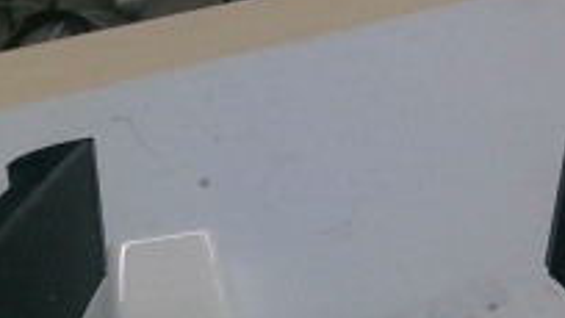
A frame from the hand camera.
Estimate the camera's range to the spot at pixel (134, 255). I'd say 24.7 centimetres.
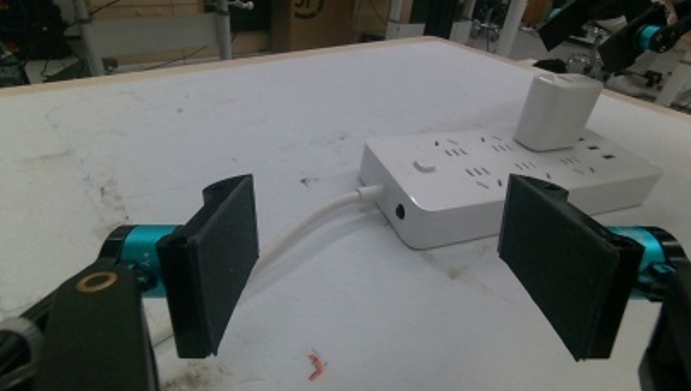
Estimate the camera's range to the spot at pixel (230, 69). I'd say 44.0 centimetres.
